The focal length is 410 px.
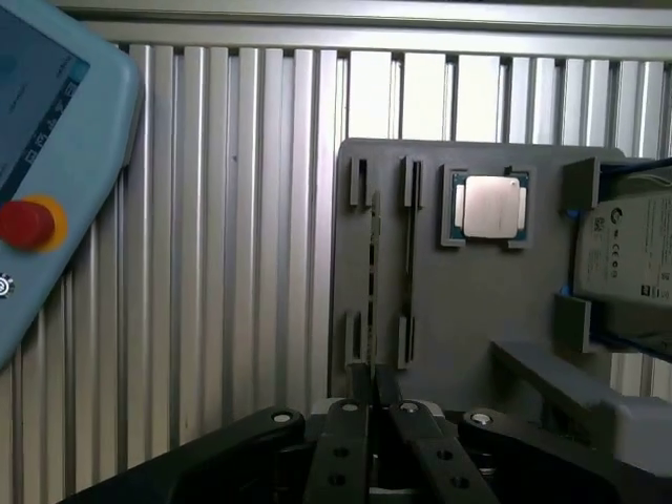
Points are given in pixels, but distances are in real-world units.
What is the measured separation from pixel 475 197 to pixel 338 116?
0.114m

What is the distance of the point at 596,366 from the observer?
30.4 centimetres

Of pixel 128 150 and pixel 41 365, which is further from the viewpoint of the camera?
pixel 41 365

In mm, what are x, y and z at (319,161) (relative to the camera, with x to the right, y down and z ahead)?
(-11, -70, 303)

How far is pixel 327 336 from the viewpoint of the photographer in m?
0.308

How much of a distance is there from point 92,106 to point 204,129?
0.236ft

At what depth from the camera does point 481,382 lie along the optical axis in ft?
0.994

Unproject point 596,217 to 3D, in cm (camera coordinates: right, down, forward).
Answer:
(17.3, -2.6, 27.0)

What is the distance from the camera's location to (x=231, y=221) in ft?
1.010

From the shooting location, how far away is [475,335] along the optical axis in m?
0.301

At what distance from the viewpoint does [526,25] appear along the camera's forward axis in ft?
0.980

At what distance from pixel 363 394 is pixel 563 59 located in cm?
30.4

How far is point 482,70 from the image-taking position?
0.300m

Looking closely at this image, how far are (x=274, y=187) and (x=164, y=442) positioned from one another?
210mm

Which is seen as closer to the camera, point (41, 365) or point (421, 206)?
point (421, 206)

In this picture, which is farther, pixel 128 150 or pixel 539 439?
pixel 128 150

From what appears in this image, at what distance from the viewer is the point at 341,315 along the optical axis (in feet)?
0.998
